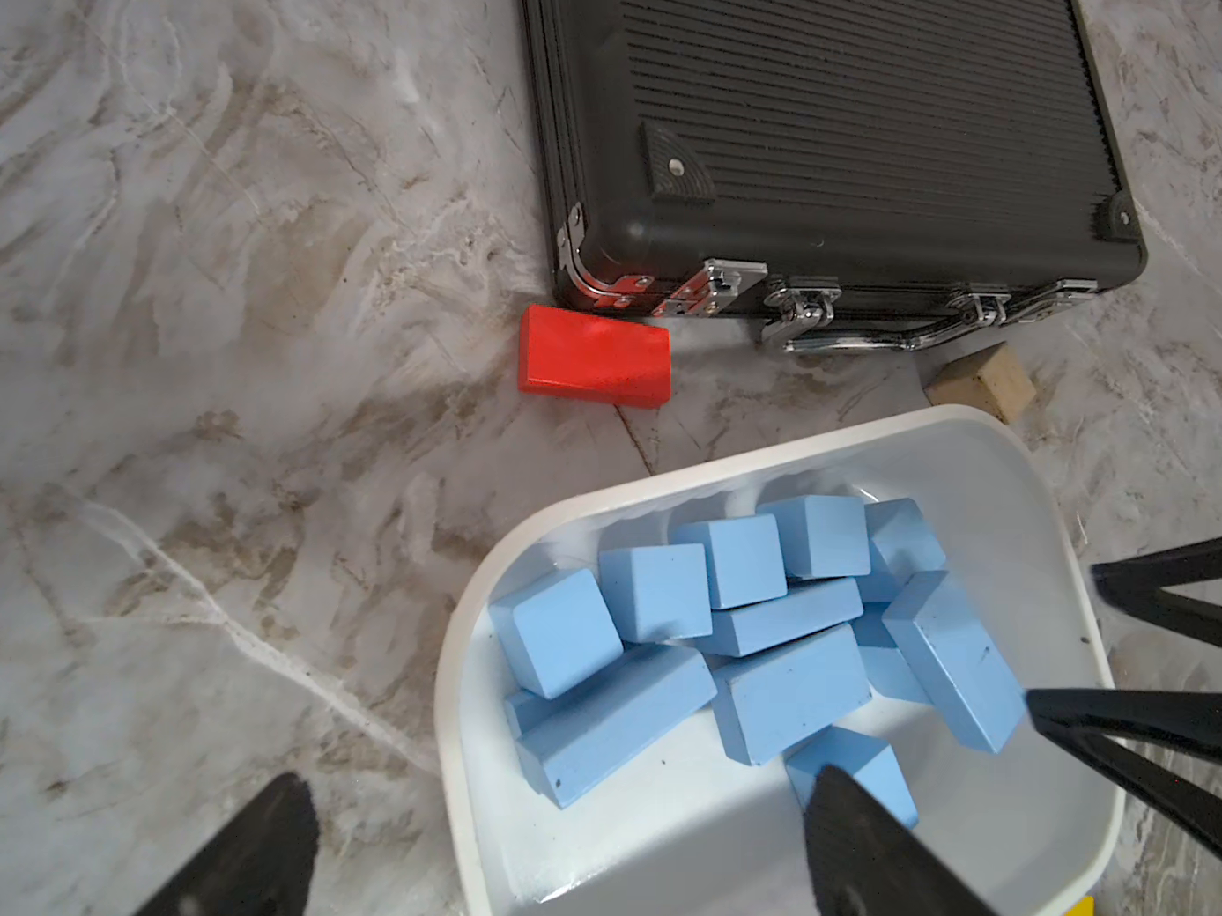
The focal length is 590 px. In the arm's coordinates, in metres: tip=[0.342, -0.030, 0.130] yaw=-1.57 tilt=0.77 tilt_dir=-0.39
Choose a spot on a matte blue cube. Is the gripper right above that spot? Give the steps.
Matte blue cube: pixel (556, 631)
Going straight down, the gripper lands at: (439, 696)
Error right in the image: about 0.030 m
Error up in the image: about 0.020 m
Image right, in the arm's axes = (cos(yaw), sin(yaw)) = (cos(-1.57), sin(-1.57)) = (0.001, -1.000)
Image up, in the arm's axes = (-sin(yaw), cos(yaw)) = (1.000, 0.001)
Move = error right * image right + error up * image up = 0.030 * (0.001, -1.000) + 0.020 * (1.000, 0.001) = (0.020, -0.030) m
Target = tip + move = (0.342, -0.030) + (0.020, -0.030) = (0.362, -0.060) m
Distance to move = sqrt(0.020^2 + (-0.030)^2) = 0.036 m
Lined up (within 0.02 m)? 0.036 >= 0.02, so no
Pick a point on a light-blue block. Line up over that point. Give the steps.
Light-blue block: pixel (932, 620)
Going straight down, the gripper lands at: (439, 696)
Error right in the image: about 0.179 m
Error up in the image: about 0.023 m
Image right, in the arm's axes = (cos(yaw), sin(yaw)) = (cos(-1.57), sin(-1.57)) = (0.001, -1.000)
Image up, in the arm's axes = (-sin(yaw), cos(yaw)) = (1.000, 0.001)
Move = error right * image right + error up * image up = 0.179 * (0.001, -1.000) + 0.023 * (1.000, 0.001) = (0.023, -0.179) m
Target = tip + move = (0.342, -0.030) + (0.023, -0.179) = (0.365, -0.209) m
Distance to move = sqrt(0.023^2 + (-0.179)^2) = 0.180 m
Lined up to begin with (within 0.02 m)? 0.180 >= 0.02, so no
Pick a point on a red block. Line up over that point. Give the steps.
Red block: pixel (597, 359)
Going straight down, the gripper lands at: (439, 696)
Error right in the image: about 0.052 m
Error up in the image: about 0.114 m
Image right, in the arm's axes = (cos(yaw), sin(yaw)) = (cos(-1.57), sin(-1.57)) = (0.001, -1.000)
Image up, in the arm's axes = (-sin(yaw), cos(yaw)) = (1.000, 0.001)
Move = error right * image right + error up * image up = 0.052 * (0.001, -1.000) + 0.114 * (1.000, 0.001) = (0.114, -0.052) m
Target = tip + move = (0.342, -0.030) + (0.114, -0.052) = (0.456, -0.082) m
Distance to move = sqrt(0.114^2 + (-0.052)^2) = 0.125 m
Lined up to begin with (within 0.02 m)? 0.125 >= 0.02, so no
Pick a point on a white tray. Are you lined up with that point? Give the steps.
White tray: pixel (650, 876)
Going straight down, the gripper lands at: (439, 696)
Error right in the image: about 0.079 m
Error up in the image: about -0.062 m
Image right, in the arm's axes = (cos(yaw), sin(yaw)) = (cos(-1.57), sin(-1.57)) = (0.001, -1.000)
Image up, in the arm's axes = (-sin(yaw), cos(yaw)) = (1.000, 0.001)
Move = error right * image right + error up * image up = 0.079 * (0.001, -1.000) + (-0.062) * (1.000, 0.001) = (-0.062, -0.079) m
Target = tip + move = (0.342, -0.030) + (-0.062, -0.079) = (0.280, -0.109) m
Distance to move = sqrt((-0.062)^2 + (-0.079)^2) = 0.100 m
Lined up (within 0.02 m)? 0.100 >= 0.02, so no
